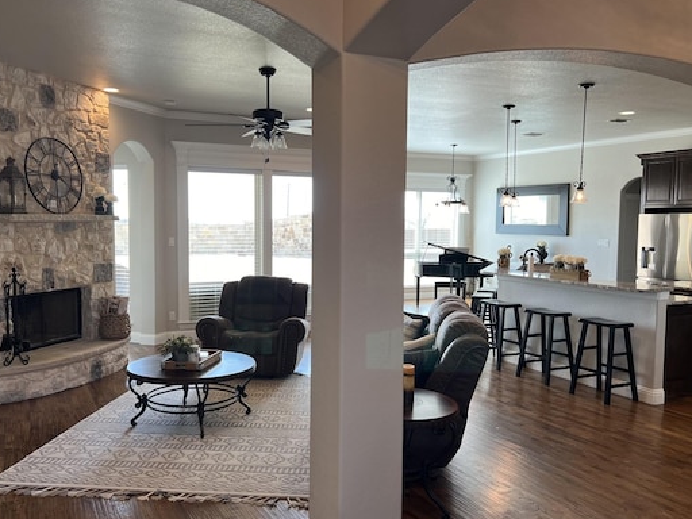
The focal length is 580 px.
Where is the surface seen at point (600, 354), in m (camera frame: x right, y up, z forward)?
(2.43, -0.91, 5.59)

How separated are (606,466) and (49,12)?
15.7 feet

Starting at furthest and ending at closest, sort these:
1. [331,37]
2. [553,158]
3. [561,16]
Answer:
[553,158] > [561,16] > [331,37]

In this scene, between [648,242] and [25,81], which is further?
[648,242]

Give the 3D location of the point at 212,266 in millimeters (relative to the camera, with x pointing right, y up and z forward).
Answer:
(-1832, -104, 7986)

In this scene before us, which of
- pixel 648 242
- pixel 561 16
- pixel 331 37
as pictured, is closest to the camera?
pixel 331 37

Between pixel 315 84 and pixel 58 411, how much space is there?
3.79 m

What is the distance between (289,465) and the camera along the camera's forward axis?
3855 millimetres

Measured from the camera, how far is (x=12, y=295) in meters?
5.34

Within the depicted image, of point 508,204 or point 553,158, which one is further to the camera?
point 553,158

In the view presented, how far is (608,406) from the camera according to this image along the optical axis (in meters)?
5.24

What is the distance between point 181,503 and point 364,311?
1.74 meters

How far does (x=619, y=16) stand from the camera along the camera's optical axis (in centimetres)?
315

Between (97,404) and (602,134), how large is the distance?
299 inches

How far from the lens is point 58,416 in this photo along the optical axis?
187 inches

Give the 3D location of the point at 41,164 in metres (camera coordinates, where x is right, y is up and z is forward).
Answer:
(-2.95, 0.92, 5.62)

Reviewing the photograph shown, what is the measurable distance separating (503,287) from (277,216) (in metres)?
3.41

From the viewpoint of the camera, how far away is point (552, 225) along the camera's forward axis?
10.2 meters

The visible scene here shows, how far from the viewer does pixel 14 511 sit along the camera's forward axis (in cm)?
320

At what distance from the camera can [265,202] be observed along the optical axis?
325 inches

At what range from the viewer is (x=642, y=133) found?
844 cm

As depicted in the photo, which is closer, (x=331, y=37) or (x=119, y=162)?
(x=331, y=37)

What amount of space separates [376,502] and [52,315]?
4584mm
